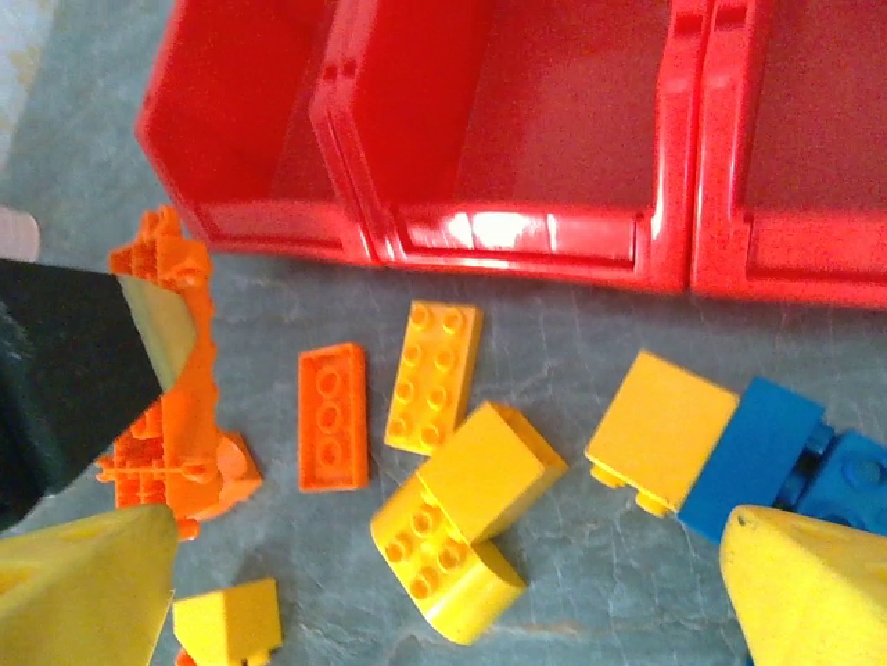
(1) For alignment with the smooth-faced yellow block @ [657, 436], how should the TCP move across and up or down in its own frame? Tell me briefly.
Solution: Go 2.5 inches right and 1.1 inches down.
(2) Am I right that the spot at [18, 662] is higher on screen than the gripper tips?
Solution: No.
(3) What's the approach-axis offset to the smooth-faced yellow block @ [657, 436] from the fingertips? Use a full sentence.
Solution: Along where the gripper points, the separation between its tips and the smooth-faced yellow block @ [657, 436] is 2.6 inches.
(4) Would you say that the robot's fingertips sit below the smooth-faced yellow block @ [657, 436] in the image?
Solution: Yes.
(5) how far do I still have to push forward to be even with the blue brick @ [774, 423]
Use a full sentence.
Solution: The axial distance from the jaws to the blue brick @ [774, 423] is 2.2 inches.
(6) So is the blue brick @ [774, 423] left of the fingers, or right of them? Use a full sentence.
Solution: From the hand's current position, the blue brick @ [774, 423] is to the right.
